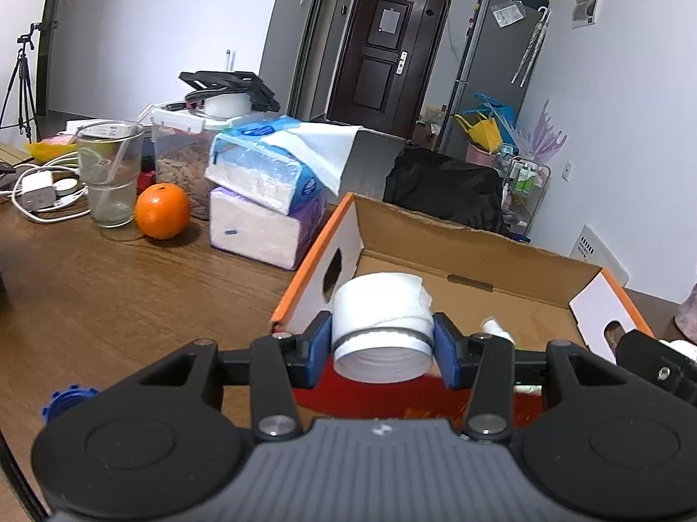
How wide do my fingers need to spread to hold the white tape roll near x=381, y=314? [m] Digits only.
0.038
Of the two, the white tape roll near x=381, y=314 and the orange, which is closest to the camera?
white tape roll
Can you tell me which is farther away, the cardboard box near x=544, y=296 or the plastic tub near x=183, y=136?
cardboard box
